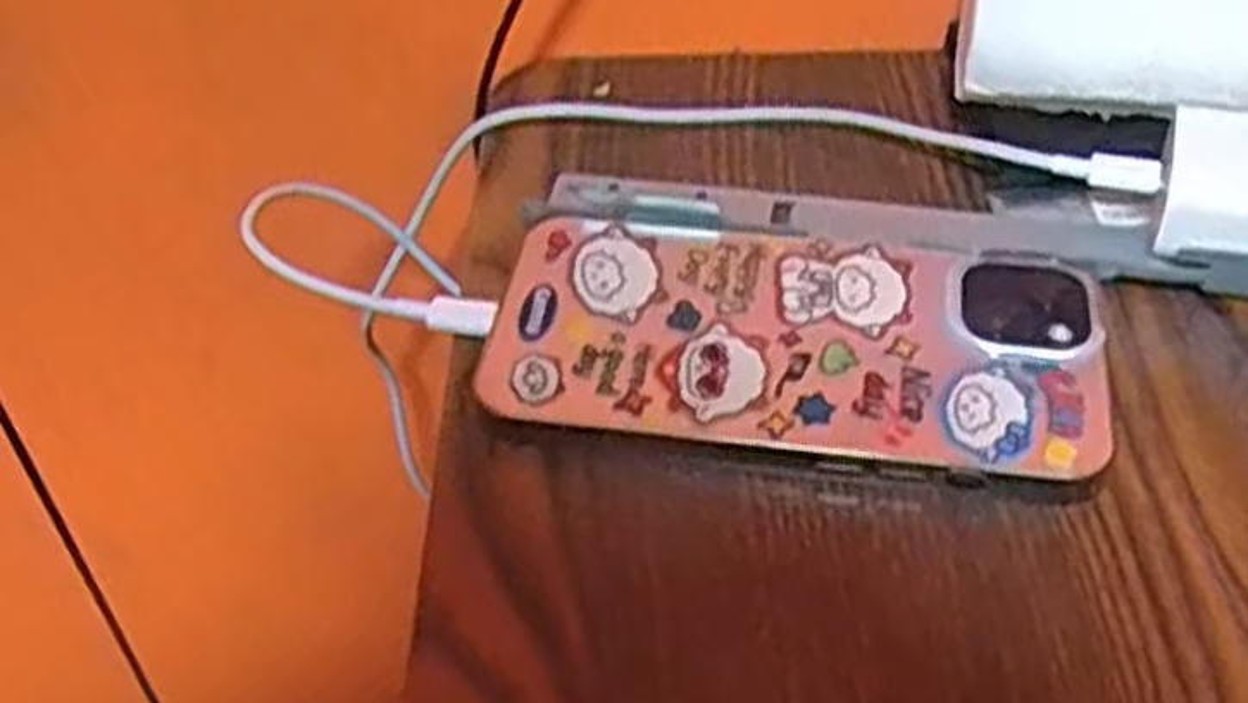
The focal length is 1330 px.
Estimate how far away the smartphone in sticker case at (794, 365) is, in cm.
31.7
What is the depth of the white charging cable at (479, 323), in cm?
37.3
